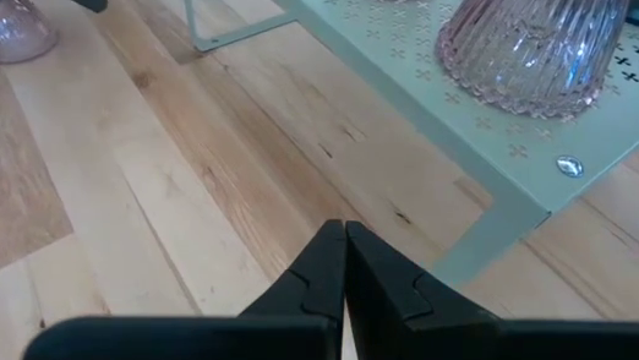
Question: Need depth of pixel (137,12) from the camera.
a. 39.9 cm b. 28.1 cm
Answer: a

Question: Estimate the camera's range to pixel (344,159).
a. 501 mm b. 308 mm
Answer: b

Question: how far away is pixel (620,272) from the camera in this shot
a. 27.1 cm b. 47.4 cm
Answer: a

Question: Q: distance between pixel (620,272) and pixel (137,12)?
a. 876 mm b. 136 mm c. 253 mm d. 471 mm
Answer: d

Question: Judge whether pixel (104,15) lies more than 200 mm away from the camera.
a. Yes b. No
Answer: a

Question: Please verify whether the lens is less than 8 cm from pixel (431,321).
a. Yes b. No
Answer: a

